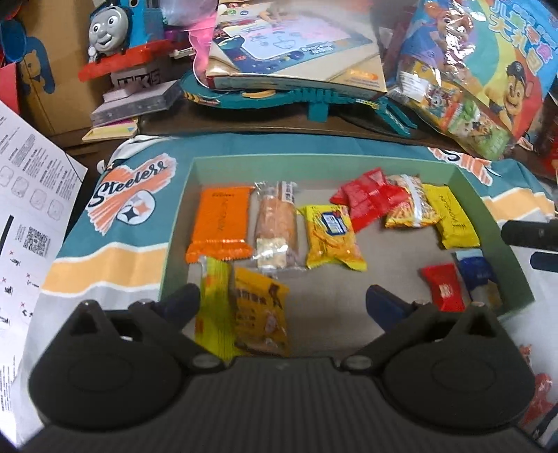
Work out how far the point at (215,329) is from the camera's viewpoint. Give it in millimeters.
185mm
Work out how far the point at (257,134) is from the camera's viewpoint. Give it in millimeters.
443mm
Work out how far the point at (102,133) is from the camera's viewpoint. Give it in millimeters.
426mm
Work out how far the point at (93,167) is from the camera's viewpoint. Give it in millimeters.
498mm
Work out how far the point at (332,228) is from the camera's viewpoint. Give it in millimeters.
279mm
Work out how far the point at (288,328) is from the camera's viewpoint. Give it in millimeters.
227mm
